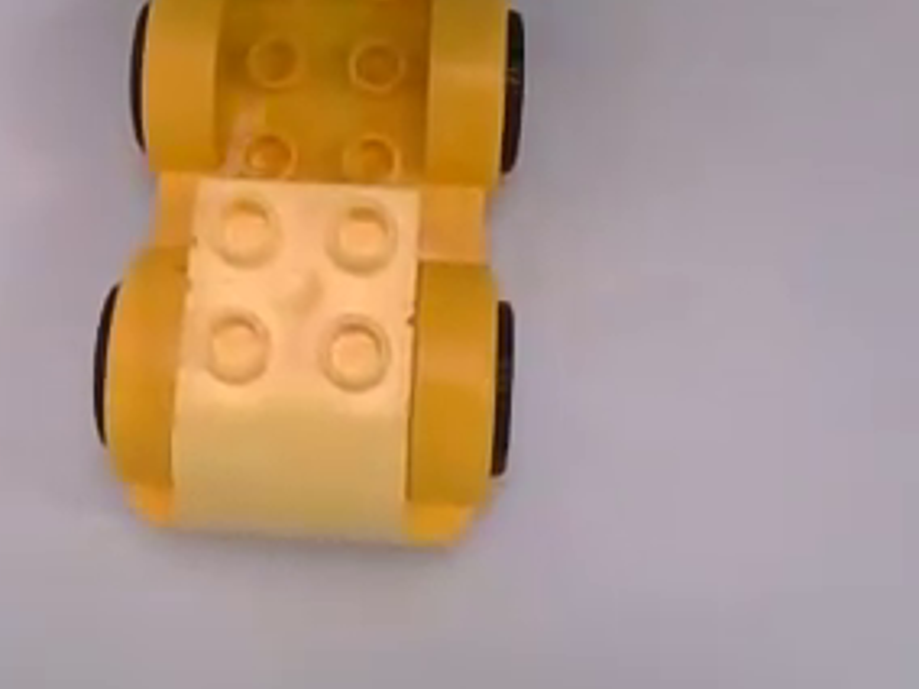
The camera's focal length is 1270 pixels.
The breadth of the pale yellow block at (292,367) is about 3.2 centimetres.
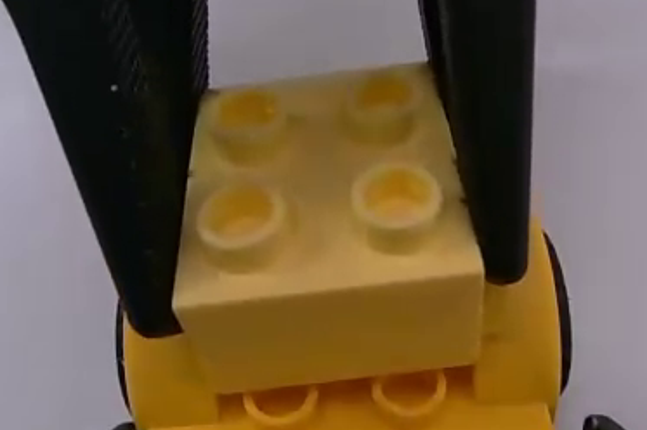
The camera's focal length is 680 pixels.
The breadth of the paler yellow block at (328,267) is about 3.2 centimetres.
